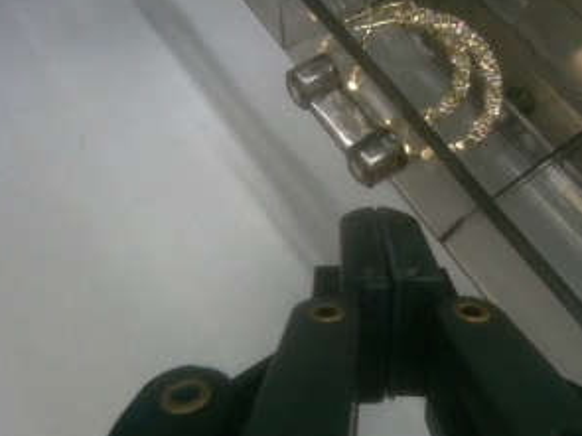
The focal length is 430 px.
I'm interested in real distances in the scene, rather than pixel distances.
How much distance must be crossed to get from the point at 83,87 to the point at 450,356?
152mm

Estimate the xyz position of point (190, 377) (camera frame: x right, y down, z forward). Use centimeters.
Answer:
(-1.3, 2.2, 6.0)

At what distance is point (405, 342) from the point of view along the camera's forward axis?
2.91 inches

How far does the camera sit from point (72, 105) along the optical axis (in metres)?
0.16

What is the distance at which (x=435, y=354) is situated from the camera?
6.9cm

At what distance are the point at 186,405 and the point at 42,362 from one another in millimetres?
90

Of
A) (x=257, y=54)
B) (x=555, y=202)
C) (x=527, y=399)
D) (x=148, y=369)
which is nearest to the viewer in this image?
(x=527, y=399)

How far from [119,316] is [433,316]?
0.10m

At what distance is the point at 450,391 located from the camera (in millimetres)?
63

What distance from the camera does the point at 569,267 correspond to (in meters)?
0.14

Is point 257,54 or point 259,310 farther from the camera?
point 257,54

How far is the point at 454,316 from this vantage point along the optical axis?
0.214 feet

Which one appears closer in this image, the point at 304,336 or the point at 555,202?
the point at 304,336

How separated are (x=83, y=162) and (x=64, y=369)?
6.4cm

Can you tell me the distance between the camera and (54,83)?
0.16 meters

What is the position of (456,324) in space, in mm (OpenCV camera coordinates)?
(25, 16, 64)

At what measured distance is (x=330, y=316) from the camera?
0.07 m

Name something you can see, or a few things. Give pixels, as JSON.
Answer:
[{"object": "gold hoop earrings", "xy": [454, 58]}]
